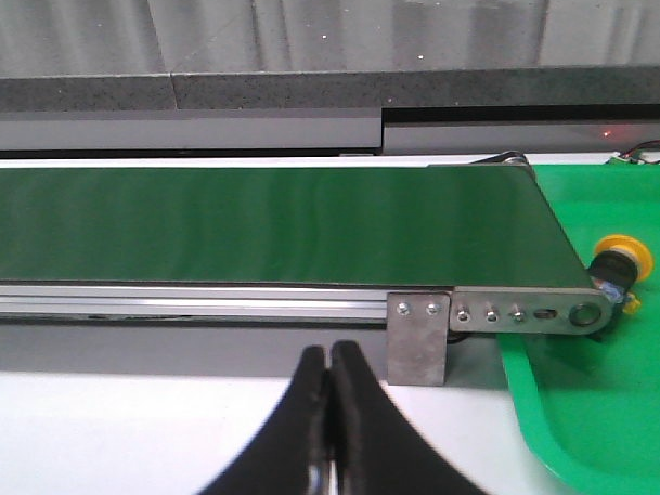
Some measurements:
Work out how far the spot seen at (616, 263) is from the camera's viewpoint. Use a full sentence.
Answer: Along the camera's viewing axis, the spot seen at (616, 263) is 14.2 inches out.
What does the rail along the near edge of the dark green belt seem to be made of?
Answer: Silvery metal
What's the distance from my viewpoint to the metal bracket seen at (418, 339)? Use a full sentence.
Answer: Relative to the camera, the metal bracket seen at (418, 339) sits at a depth of 11.9 inches.
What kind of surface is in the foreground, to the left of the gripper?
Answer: It is a plain, pale, whitish surface.
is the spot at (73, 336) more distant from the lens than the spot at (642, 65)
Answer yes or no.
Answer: no
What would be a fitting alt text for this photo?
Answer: A dark gripper reaches toward a green conveyor belt with a bright green surface to its right.
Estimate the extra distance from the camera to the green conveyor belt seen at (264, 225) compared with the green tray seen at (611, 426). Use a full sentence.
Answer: The depth of the green conveyor belt seen at (264, 225) minus the depth of the green tray seen at (611, 426) comes out to 2.3 inches.
